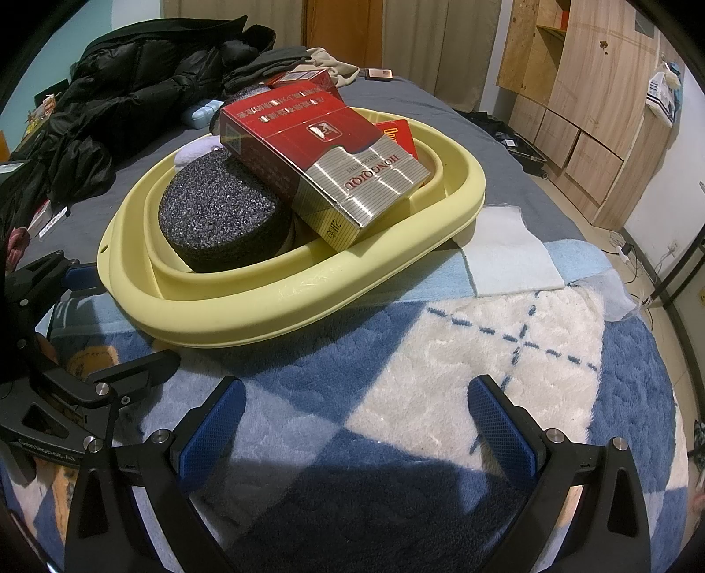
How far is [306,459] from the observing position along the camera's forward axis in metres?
0.10

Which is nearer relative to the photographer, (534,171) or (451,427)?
(451,427)

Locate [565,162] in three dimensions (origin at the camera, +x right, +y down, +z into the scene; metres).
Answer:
(1.267, -0.836, 1.112)

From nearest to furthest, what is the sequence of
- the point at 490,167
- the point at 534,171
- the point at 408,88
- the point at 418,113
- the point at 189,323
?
the point at 189,323 < the point at 490,167 < the point at 418,113 < the point at 408,88 < the point at 534,171

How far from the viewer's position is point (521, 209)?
18.2 cm

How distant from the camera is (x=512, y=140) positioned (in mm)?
1259

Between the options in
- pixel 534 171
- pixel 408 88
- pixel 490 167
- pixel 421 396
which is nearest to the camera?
pixel 421 396

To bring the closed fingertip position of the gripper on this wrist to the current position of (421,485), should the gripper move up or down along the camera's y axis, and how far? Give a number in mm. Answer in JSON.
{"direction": "down", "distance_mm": 42}

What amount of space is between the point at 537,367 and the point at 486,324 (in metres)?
0.04

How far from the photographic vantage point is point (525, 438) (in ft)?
0.21

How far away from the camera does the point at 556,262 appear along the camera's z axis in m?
0.15

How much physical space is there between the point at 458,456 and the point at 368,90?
1.894ft

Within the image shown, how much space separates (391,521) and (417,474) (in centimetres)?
2.4

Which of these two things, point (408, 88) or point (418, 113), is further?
point (408, 88)

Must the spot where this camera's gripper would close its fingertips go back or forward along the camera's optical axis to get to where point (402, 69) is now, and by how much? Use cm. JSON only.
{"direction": "forward", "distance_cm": 111.8}

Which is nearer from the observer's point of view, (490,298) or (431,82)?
(490,298)

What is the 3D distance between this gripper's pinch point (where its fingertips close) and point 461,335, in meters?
0.06

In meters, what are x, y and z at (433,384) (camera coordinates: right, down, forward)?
(0.037, 0.041, 0.124)

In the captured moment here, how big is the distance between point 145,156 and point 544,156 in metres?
1.98

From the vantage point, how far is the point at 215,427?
8.0cm

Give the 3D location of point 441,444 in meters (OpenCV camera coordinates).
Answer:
(0.039, 0.065, 0.107)

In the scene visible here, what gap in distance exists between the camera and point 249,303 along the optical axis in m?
0.09

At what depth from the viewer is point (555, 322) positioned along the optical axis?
134mm

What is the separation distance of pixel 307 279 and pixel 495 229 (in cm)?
14.3

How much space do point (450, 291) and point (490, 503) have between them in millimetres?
117

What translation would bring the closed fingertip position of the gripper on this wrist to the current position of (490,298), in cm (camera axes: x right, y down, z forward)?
(7.9, -3.8, 2.0)

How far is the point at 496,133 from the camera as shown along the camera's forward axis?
1279mm
